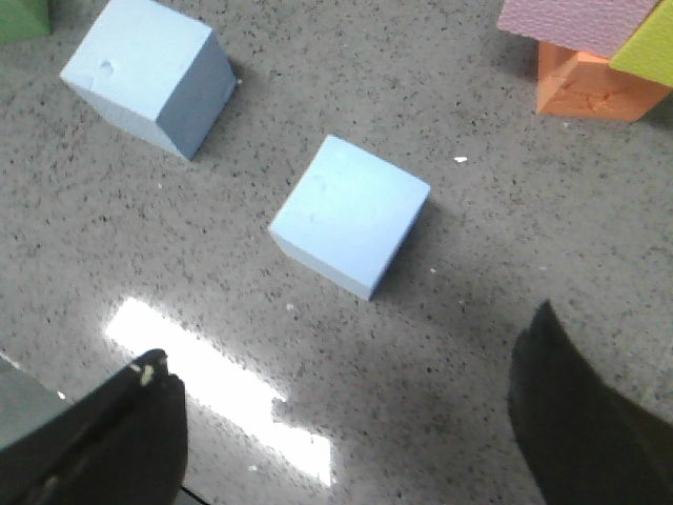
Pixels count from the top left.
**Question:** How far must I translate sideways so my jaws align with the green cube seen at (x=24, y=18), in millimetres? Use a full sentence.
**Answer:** The lateral move that lines the hand up with the green cube seen at (x=24, y=18) is 198 millimetres left.

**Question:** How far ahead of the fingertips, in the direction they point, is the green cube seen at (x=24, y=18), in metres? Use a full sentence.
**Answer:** Counting only the direction the gripper points, the green cube seen at (x=24, y=18) is ahead of the jaw tips by 0.254 metres.

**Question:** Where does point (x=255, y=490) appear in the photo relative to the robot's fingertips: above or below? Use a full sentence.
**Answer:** In the photo, point (x=255, y=490) is below the robot's fingertips.

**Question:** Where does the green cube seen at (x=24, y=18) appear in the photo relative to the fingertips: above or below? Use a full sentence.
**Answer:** The green cube seen at (x=24, y=18) appears above the fingertips in the photo.

